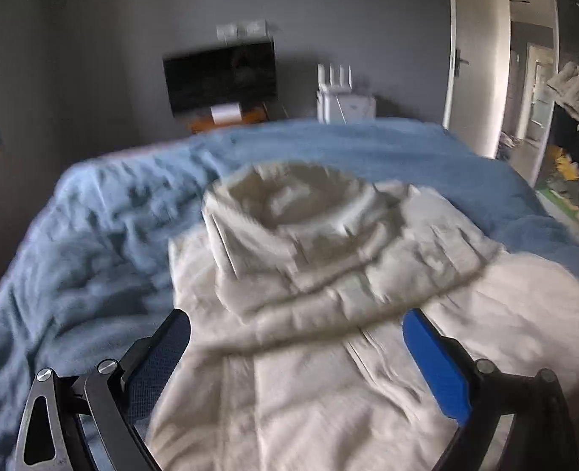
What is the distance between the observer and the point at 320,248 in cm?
33.0

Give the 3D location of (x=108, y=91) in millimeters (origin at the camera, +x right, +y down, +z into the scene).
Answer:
(-1295, -1028, 1320)

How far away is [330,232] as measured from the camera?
345mm

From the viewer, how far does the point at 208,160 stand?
2.329 feet

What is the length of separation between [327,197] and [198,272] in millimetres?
231

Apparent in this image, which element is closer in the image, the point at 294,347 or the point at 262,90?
the point at 294,347

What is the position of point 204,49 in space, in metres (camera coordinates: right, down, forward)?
(-0.517, -1.121, 1.229)

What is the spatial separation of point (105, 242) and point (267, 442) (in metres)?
0.470

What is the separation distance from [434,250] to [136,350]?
1.233 ft

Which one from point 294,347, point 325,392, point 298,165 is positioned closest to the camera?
point 325,392

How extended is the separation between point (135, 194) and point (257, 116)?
1046mm

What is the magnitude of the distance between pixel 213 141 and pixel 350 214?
1.914ft

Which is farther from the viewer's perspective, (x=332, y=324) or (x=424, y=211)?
(x=424, y=211)

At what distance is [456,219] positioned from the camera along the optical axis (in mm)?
405

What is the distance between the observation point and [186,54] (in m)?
1.226

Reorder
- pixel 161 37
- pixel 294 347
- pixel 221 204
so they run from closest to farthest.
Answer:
pixel 294 347 → pixel 221 204 → pixel 161 37

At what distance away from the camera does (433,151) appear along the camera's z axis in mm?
617

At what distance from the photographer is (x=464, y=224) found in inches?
15.53

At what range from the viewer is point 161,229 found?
1.612 ft

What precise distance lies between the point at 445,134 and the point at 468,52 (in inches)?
50.50

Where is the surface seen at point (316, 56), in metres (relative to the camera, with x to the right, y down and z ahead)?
(0.171, -1.216, 1.483)

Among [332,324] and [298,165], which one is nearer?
[332,324]

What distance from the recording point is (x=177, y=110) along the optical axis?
1.446 m
